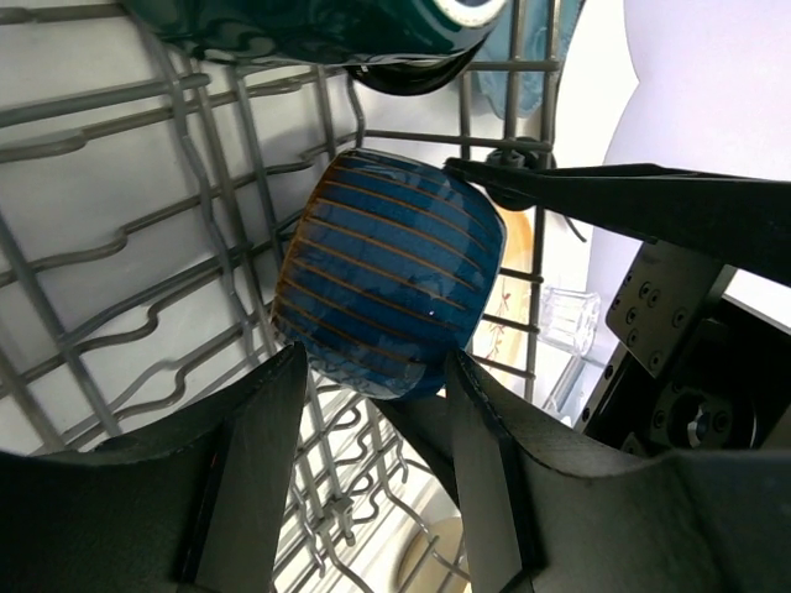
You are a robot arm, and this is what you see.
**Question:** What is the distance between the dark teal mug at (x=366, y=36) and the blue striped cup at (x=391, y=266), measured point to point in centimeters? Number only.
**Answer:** 6.2

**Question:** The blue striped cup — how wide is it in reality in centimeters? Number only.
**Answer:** 6.5

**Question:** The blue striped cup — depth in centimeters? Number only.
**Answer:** 14.6

